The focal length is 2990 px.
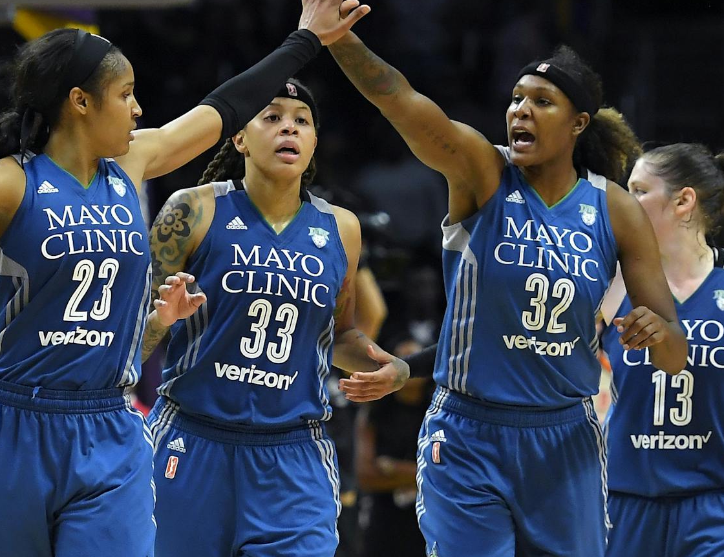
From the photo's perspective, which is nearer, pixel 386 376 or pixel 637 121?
pixel 386 376

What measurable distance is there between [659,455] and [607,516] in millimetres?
459

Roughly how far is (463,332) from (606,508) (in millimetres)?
874

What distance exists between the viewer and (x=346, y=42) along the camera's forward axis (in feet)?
35.1

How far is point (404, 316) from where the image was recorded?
23.2m

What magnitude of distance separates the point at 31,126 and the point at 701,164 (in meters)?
3.40

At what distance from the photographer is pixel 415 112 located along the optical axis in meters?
10.4

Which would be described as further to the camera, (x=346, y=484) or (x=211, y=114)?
(x=346, y=484)

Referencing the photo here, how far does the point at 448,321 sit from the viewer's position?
10644mm

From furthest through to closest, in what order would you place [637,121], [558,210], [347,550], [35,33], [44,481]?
[637,121], [35,33], [347,550], [558,210], [44,481]

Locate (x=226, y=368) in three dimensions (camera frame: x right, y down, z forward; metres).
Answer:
(-0.47, 0.31, 10.31)

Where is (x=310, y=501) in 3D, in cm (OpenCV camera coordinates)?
(-18, 77, 1039)

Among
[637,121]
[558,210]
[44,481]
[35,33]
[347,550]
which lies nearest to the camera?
[44,481]

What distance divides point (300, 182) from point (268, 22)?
19.7 m

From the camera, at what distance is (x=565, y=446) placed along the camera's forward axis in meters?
10.4

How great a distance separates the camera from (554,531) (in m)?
10.3

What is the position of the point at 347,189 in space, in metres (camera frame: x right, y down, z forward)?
(-0.12, -0.75, 25.25)

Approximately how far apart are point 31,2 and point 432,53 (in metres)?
15.0

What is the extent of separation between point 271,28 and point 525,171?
19919 millimetres

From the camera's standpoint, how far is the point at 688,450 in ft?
36.7

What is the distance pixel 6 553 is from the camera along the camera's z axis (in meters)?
8.86

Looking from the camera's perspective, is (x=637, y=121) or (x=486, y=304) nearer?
(x=486, y=304)

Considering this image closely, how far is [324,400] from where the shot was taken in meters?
10.6
